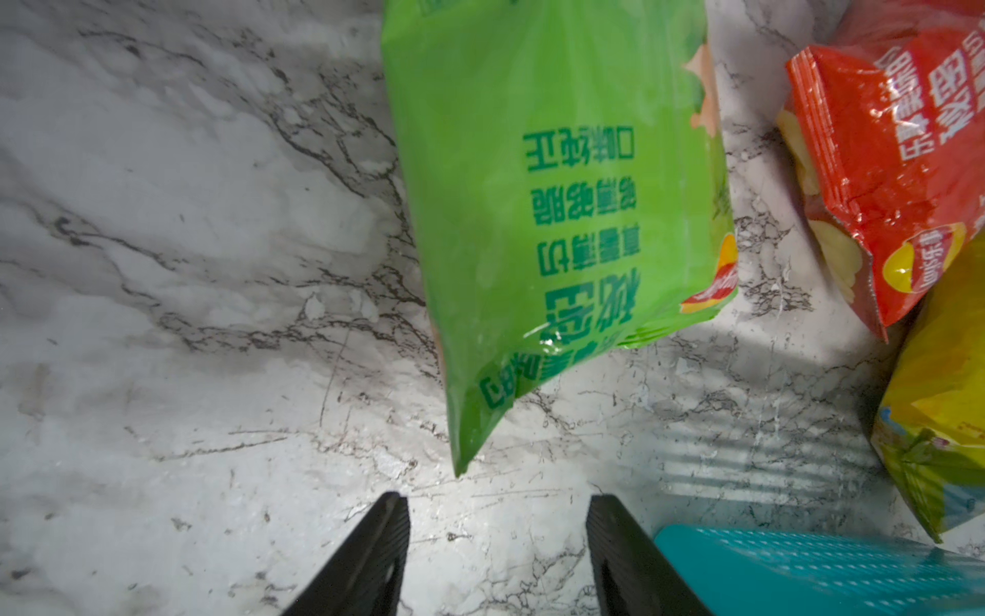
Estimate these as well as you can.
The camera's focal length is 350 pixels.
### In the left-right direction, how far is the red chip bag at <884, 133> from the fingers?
Estimate: 176 millimeters to the right.

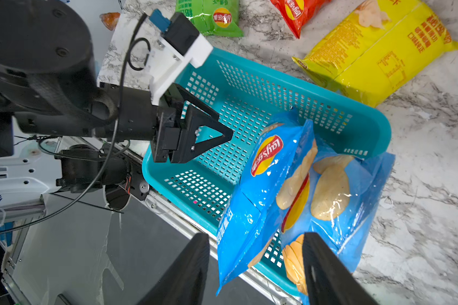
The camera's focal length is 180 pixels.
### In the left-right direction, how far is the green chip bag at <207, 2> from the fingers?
Estimate: 96 millimeters to the left.

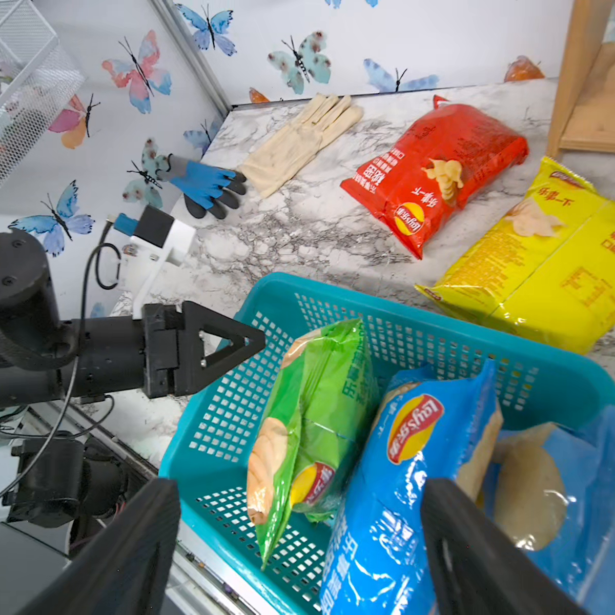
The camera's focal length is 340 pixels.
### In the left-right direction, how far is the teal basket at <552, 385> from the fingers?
Estimate: 214 millimeters to the right.

